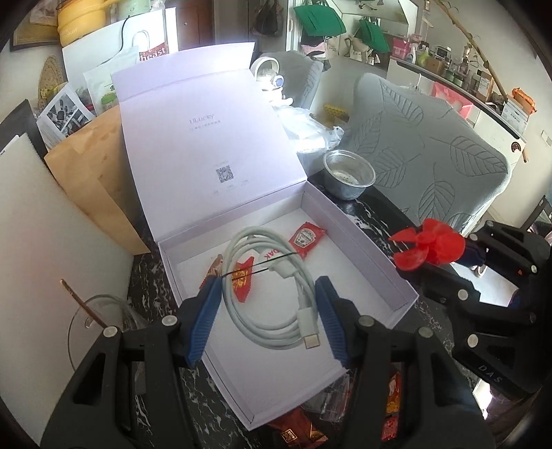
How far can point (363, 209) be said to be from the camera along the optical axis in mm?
350

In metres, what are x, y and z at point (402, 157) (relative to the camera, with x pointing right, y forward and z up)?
(0.318, 0.414, 0.153)

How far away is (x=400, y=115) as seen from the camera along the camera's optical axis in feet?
1.291

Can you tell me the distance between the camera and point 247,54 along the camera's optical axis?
0.266 meters

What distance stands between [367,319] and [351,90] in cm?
246.0

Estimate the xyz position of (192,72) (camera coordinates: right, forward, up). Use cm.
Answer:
(-11.8, 25.2, 23.2)

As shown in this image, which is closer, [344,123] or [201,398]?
[201,398]

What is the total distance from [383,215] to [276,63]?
42.8cm

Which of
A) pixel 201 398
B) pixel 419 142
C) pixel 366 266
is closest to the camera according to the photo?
pixel 201 398

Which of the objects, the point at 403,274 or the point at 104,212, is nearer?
the point at 403,274

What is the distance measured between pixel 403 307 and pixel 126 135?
1.378 feet

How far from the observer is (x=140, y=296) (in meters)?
0.237

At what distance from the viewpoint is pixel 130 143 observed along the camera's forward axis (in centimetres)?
22.3

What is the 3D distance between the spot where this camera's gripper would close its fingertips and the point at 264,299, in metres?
0.128

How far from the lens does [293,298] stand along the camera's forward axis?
0.245 meters

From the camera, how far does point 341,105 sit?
6.683 feet

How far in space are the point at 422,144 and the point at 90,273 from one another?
64.8 centimetres

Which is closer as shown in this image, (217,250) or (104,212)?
(104,212)

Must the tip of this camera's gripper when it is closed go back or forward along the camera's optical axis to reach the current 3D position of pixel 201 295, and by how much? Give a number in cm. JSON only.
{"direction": "back", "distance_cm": 3.7}

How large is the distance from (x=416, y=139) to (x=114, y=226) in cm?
60.5

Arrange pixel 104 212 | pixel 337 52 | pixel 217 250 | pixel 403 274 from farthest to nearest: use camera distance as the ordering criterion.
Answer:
pixel 337 52 > pixel 217 250 > pixel 104 212 > pixel 403 274

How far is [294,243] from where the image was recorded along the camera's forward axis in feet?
0.943

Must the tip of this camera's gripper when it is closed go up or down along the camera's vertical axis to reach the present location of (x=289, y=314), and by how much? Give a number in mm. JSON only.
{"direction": "down", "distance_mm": 74}

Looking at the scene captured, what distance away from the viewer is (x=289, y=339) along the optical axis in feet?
0.346

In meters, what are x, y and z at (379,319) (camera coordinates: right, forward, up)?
(0.143, 0.225, -0.126)

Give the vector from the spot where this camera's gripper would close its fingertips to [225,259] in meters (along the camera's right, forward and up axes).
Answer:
(-0.026, -0.005, 0.012)

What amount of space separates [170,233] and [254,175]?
129 mm
